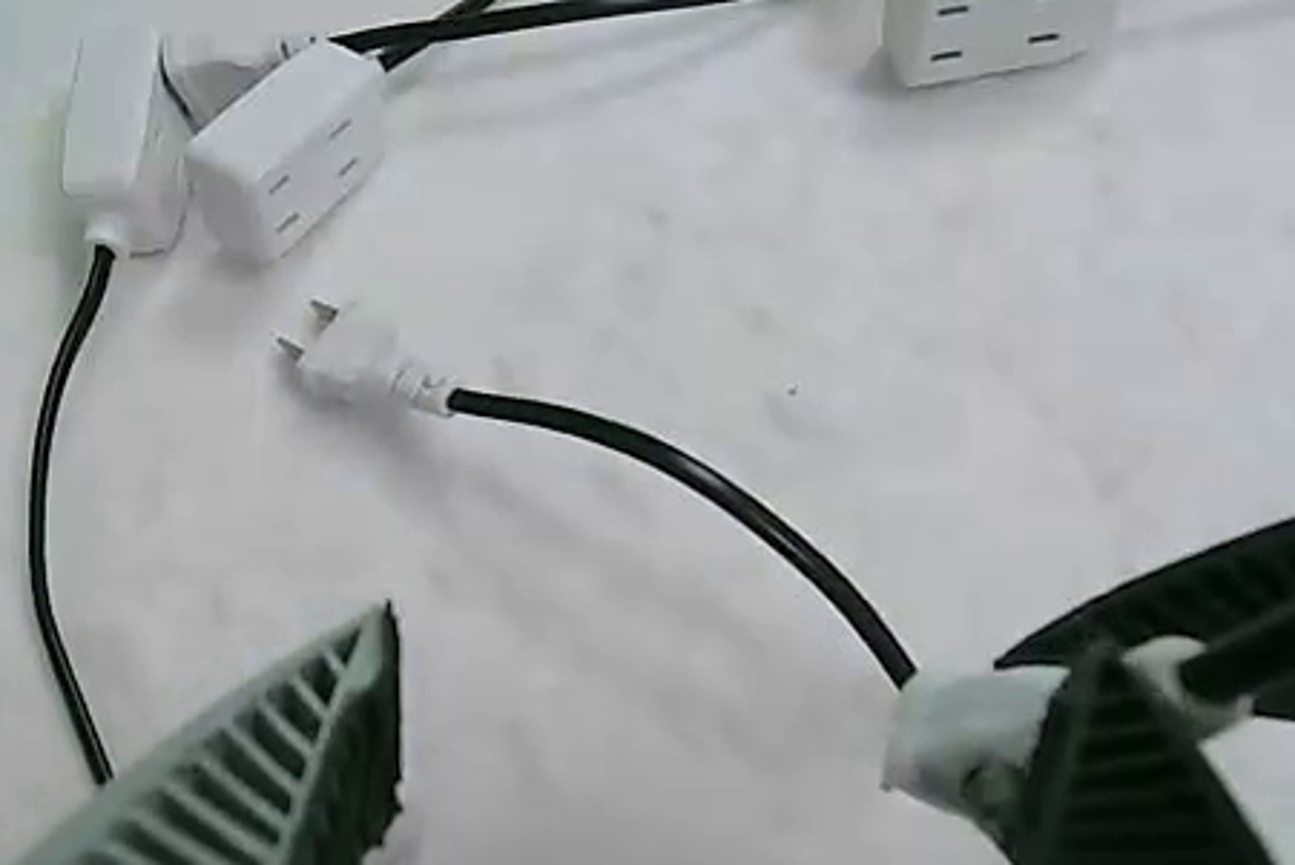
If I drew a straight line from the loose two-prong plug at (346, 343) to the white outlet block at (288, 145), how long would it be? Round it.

Roughly 0.05 m.

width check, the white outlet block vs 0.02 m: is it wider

Yes.

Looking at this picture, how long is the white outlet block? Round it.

Roughly 0.05 m.

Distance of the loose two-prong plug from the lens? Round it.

Roughly 0.29 m.

